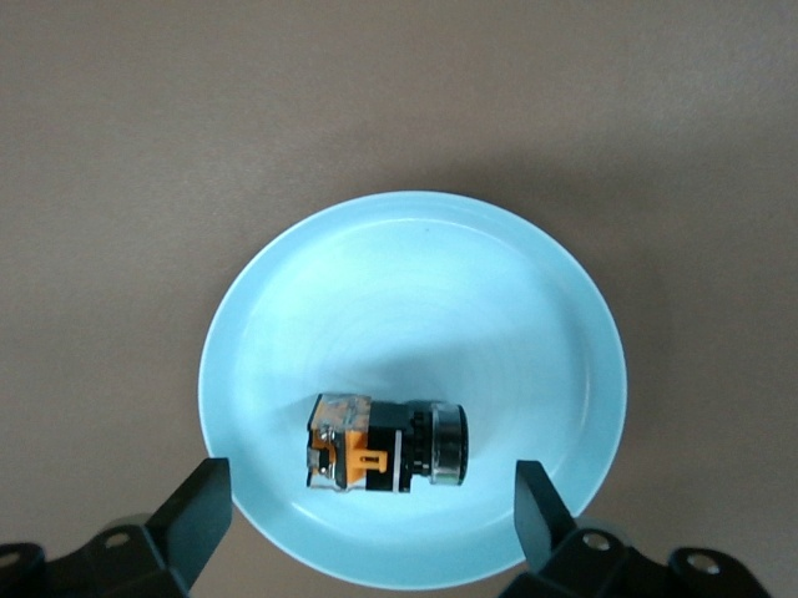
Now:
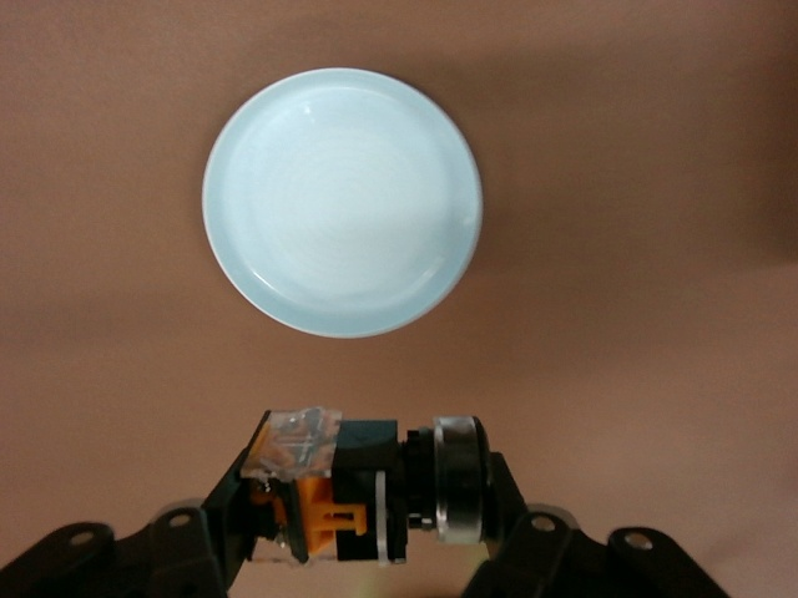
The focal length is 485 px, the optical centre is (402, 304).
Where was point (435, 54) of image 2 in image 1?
[528, 156]
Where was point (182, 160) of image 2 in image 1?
[175, 342]
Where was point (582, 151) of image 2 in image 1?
[775, 267]
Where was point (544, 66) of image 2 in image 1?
[697, 152]
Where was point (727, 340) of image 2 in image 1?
out of view
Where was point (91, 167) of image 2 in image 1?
[55, 364]
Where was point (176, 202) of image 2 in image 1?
[169, 401]
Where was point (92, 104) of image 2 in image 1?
[56, 280]
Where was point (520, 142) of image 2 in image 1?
[672, 266]
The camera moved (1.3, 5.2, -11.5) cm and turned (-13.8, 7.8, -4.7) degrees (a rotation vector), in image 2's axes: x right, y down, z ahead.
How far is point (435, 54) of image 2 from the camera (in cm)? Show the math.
Same point in image 1: (528, 156)
Lens distortion: small
Corrected for the turn = (528, 156) rotated by (13.8, -7.8, 4.7) degrees = (486, 32)
Shift in x = 486 - 435 = 51 px
Pixels from centre = 486 - 402 = 84 px
Depth = (focal length × move right - pixels from centre × move ahead) / shift = (485 × 1.3 - 84 × (-11.5)) / 51 = (630.5 - (-966)) / 51 = 1596.5 / 51 = 31.3 cm
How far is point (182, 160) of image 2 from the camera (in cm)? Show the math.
Same point in image 1: (175, 342)
Lens distortion: small
Corrected for the turn = (175, 342) rotated by (13.8, -7.8, 4.7) degrees = (86, 199)
Shift in x = 86 - 182 = -96 px
Pixels from centre = 86 - 402 = -316 px
Depth = (focal length × move right - pixels from centre × move ahead) / shift = (485 × 1.3 - (-316) × (-11.5)) / (-96) = (630.5 - 3634) / (-96) = -3003.5 / (-96) = 31.3 cm
